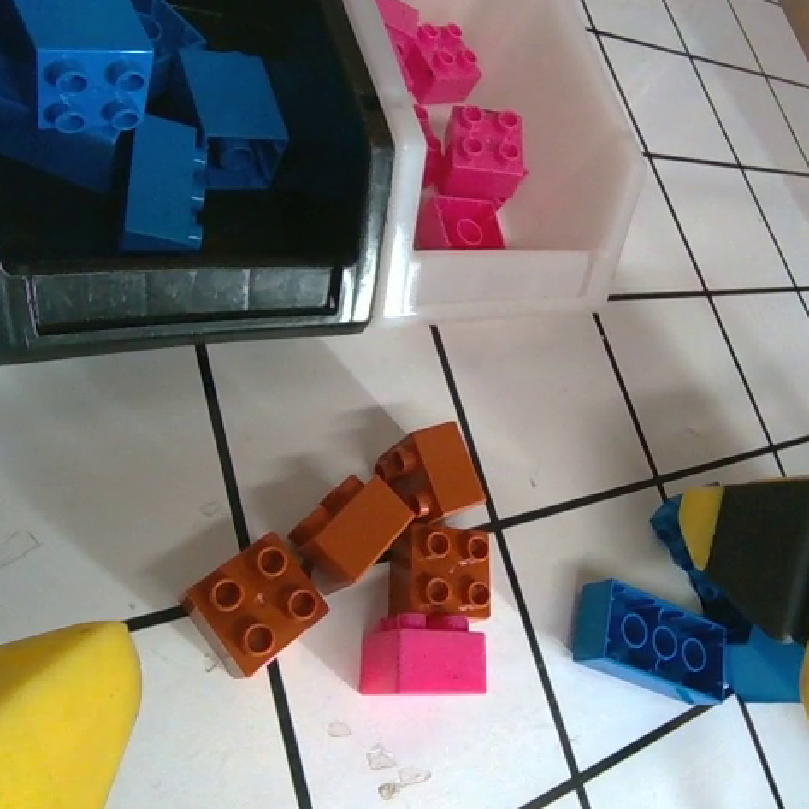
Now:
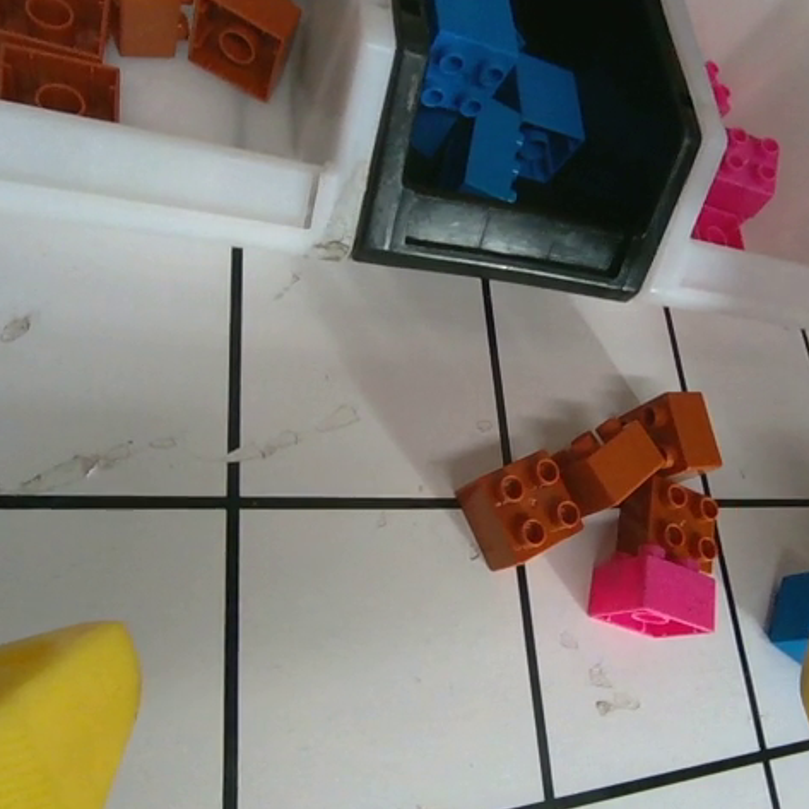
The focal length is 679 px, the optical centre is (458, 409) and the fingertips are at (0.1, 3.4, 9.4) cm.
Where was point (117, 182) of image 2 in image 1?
out of view
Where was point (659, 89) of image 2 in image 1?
[343, 90]
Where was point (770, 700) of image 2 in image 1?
[578, 721]
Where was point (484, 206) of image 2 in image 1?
[135, 268]
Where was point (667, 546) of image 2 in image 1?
[431, 606]
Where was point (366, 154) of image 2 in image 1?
out of view
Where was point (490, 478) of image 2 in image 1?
[203, 586]
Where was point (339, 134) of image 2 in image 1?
out of view
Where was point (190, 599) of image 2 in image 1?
out of view
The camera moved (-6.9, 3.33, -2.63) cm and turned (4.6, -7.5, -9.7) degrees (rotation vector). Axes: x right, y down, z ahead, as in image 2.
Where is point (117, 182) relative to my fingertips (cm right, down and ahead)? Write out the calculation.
Same point in image 1: out of view, so can't triangulate
Estimated depth ≈ 18.8 cm
Right of the camera ≈ -9.6 cm
Down from the camera ≈ -6.4 cm
Offset = (right, down, depth) - fingertips = (-9.6, -6.4, 18.8) - (0.1, 3.4, 9.4) = (-9.7, -9.8, 9.4) cm
Between the fingers? no
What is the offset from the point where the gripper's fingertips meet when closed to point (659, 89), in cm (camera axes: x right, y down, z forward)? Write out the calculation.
Same point in image 1: (343, 90)
Lens distortion: small
Without the rotation = (343, 90) rotated by (-4.6, 7.5, 9.7) degrees = (483, 150)
Shift in x = 483 - 659 = -176 px
Pixels from centre = 483 - 458 = 25 px
Depth = (focal length × move right - pixels from centre × move ahead) / shift = (679 × (-6.9) - 25 × (-2.63)) / (-176) = (-4685.1 - (-65.75)) / (-176) = -4619.35 / (-176) = 26.2 cm
Right of the camera ≈ 7.8 cm
Down from the camera ≈ -12.5 cm
Offset = (right, down, depth) - fingertips = (7.8, -12.5, 26.2) - (0.1, 3.4, 9.4) = (7.7, -15.9, 16.8) cm
Between the fingers? no
